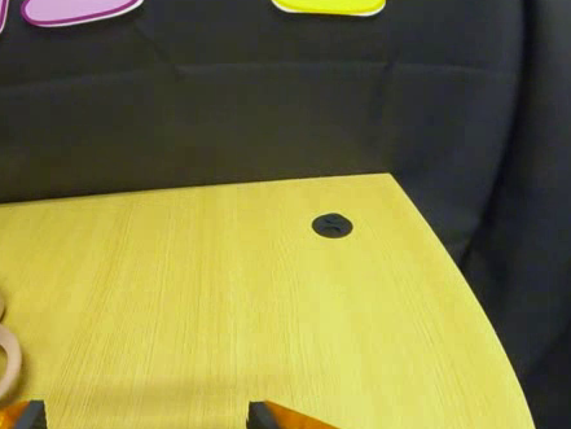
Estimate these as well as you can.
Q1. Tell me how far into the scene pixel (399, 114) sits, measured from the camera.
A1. About 63.2 cm from the camera.

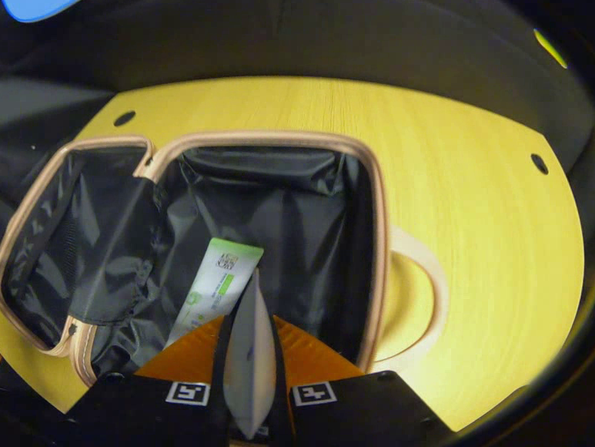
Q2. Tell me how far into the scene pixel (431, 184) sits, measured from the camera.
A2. About 28.8 cm from the camera.

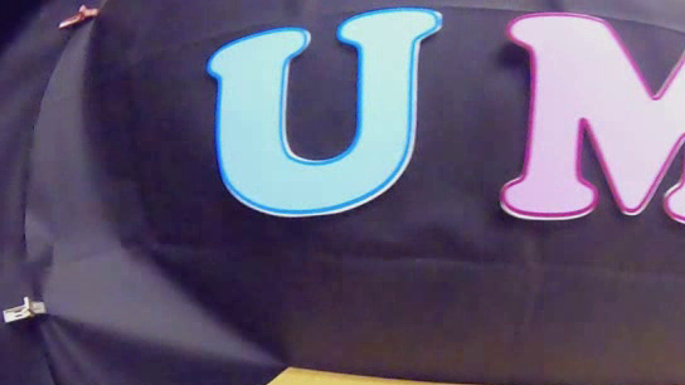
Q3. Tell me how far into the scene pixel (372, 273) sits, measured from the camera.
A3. About 55.9 cm from the camera.

